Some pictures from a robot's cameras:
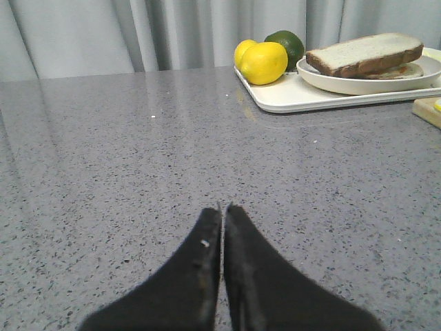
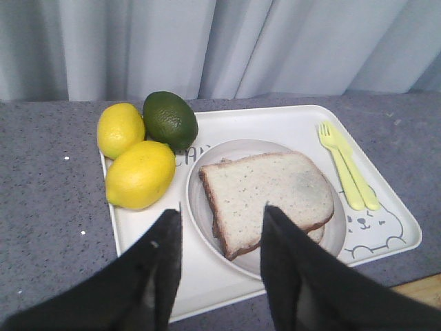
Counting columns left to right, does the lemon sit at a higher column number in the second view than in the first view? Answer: No
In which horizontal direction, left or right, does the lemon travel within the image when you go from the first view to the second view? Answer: Left
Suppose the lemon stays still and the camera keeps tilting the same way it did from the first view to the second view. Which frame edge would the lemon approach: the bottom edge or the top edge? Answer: The bottom edge
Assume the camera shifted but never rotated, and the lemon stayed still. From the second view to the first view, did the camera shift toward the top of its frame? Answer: No
